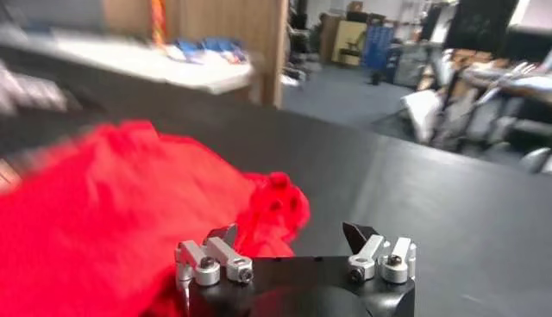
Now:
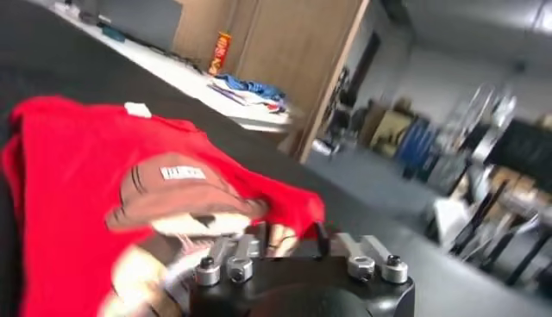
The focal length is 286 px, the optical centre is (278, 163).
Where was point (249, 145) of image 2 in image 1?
[223, 101]
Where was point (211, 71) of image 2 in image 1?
[155, 36]
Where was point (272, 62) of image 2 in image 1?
[216, 11]
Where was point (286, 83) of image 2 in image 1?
[236, 29]
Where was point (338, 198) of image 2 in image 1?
[310, 124]
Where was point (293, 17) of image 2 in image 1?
out of view
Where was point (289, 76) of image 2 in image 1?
[236, 21]
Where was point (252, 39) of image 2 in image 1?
out of view
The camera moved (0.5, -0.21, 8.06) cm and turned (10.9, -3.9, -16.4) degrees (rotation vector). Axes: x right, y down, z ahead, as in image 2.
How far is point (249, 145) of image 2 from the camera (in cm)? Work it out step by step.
Match in image 1: (223, 101)
Lens distortion: small
Corrected for the turn = (223, 101) rotated by (-10.9, 3.9, 16.4) degrees = (255, 146)
Parallax in x = 255 - 249 = 6 px, too small to triangulate
Estimated depth ≈ 55.3 cm
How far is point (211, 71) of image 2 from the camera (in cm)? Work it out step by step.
Match in image 1: (155, 36)
Lens distortion: small
Corrected for the turn = (155, 36) rotated by (-10.9, 3.9, 16.4) degrees = (214, 75)
Parallax in y = 75 - 71 = 4 px, too small to triangulate
Estimated depth ≈ 141.7 cm
